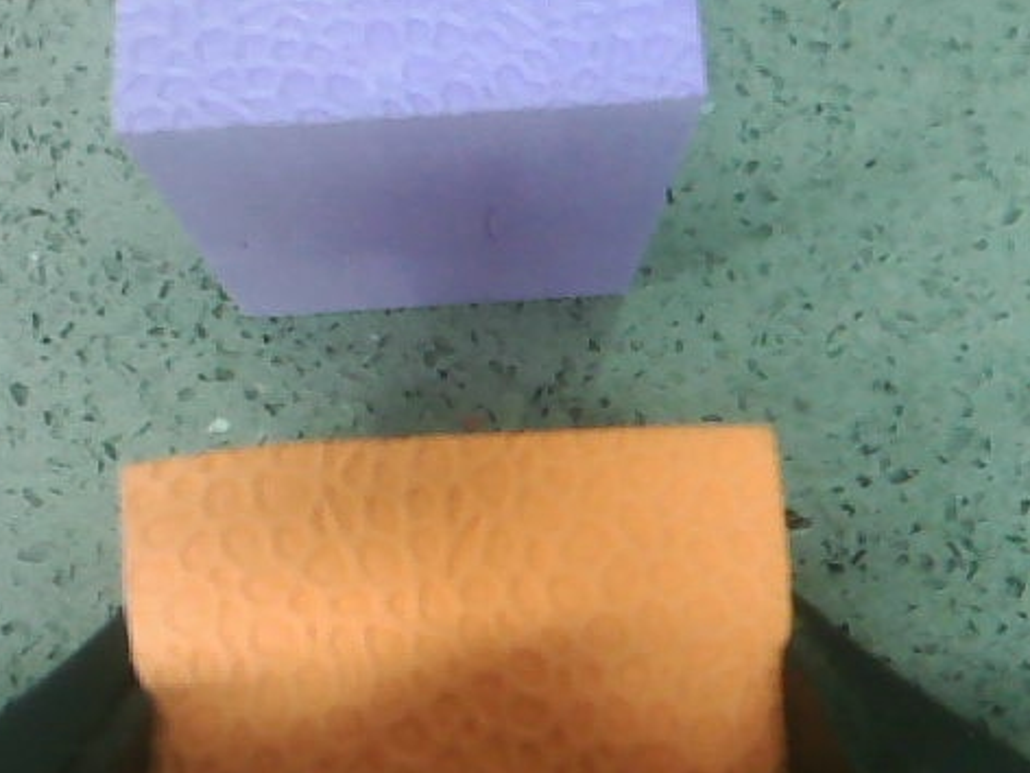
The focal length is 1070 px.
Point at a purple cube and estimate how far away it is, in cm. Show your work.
Pixel: (382, 114)
Opposite edges: (114, 116), (697, 116)
Size in the image = 697 - 114 = 583 px
Real size: about 6.0 cm
Distance = focal length * real size / size in the image = 1070 * 6.0 / 583 = 11.0 cm
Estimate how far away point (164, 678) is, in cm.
9.2
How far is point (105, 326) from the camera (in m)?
0.167
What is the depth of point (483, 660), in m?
0.094
